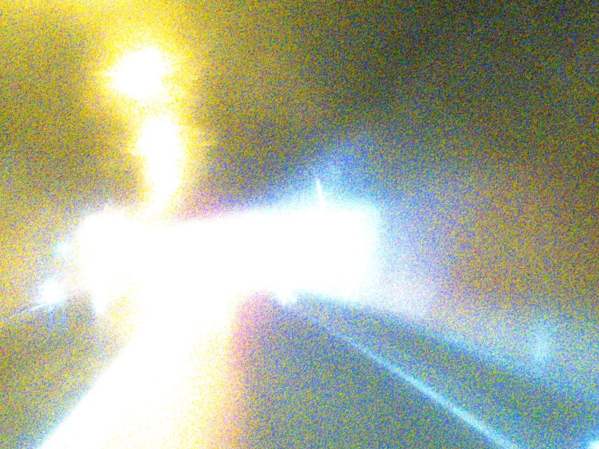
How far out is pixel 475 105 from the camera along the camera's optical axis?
13713mm

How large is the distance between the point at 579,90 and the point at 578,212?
1303mm

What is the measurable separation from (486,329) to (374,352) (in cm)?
182

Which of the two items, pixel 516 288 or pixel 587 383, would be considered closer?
pixel 587 383

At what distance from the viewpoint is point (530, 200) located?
12140mm

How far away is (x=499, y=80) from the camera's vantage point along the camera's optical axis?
1263 cm

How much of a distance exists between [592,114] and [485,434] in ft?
12.4

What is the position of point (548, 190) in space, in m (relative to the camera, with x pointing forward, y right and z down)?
(11.40, 3.07, -0.40)

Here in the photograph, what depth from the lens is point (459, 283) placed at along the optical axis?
15.2m

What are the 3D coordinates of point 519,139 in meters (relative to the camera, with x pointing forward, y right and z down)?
(12.26, 2.90, -1.08)

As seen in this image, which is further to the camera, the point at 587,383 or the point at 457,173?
the point at 457,173

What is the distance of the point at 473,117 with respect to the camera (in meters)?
14.3

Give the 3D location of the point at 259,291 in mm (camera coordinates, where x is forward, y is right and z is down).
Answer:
(31030, -1366, 2169)

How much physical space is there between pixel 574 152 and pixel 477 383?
2.83m

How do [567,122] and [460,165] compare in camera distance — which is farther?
[460,165]

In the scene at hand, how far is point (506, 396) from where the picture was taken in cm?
914

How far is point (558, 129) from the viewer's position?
11127 millimetres

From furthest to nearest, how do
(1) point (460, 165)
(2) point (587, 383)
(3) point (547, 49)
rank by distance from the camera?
(1) point (460, 165) > (3) point (547, 49) > (2) point (587, 383)

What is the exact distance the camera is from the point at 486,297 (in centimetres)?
1377

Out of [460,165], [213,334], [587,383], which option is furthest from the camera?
[213,334]

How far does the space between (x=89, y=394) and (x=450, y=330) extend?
25.5ft

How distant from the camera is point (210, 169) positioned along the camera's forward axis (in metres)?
40.8

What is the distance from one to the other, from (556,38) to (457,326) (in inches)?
229
